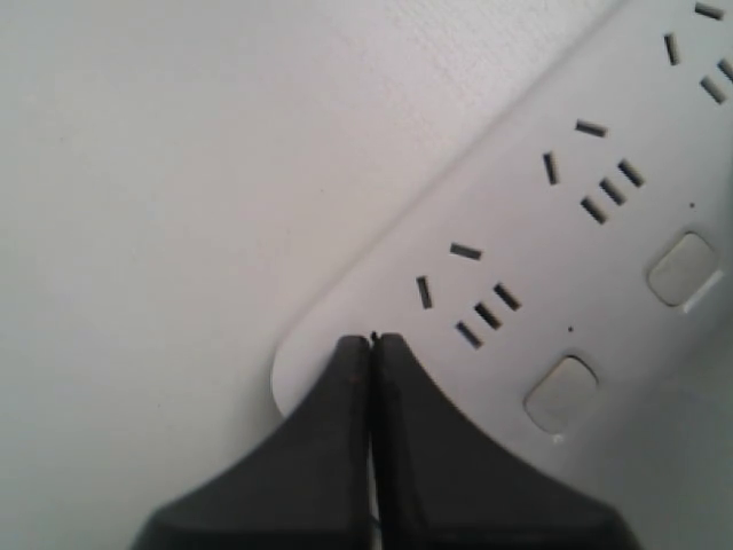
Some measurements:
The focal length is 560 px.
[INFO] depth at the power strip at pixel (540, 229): 13 cm.
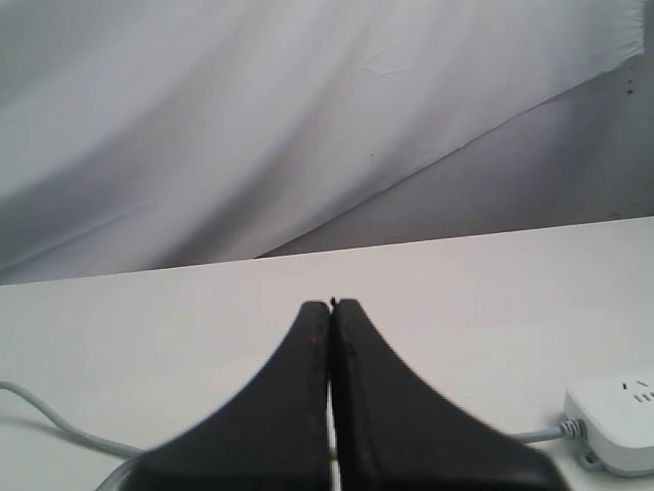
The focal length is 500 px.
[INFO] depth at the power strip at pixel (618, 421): 34 cm.
